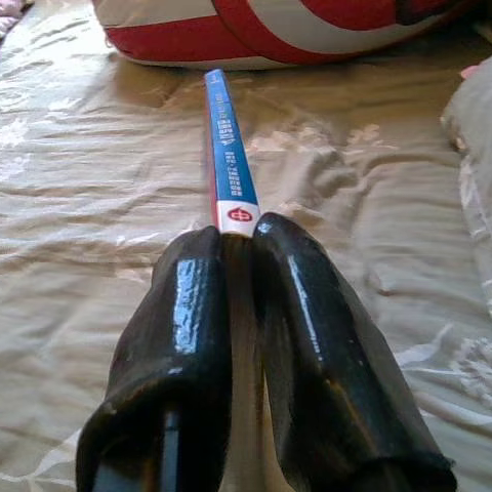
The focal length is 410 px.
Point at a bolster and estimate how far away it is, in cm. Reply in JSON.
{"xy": [262, 25], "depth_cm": 58.9}
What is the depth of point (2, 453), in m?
0.312
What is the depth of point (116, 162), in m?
0.566
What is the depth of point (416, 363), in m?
0.312
